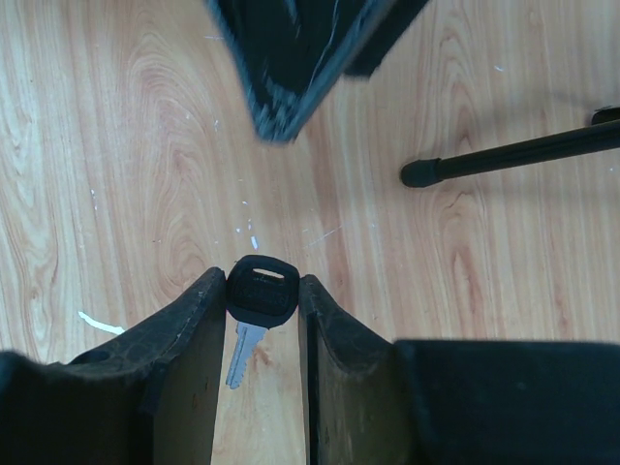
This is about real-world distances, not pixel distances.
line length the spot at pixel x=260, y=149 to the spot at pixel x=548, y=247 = 234 millimeters
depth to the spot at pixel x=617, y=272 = 350 millimeters
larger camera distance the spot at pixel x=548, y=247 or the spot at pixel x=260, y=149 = the spot at pixel x=548, y=247
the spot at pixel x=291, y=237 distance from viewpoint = 278 millimeters
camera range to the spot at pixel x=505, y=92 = 316 millimeters
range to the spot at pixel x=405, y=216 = 299 millimeters
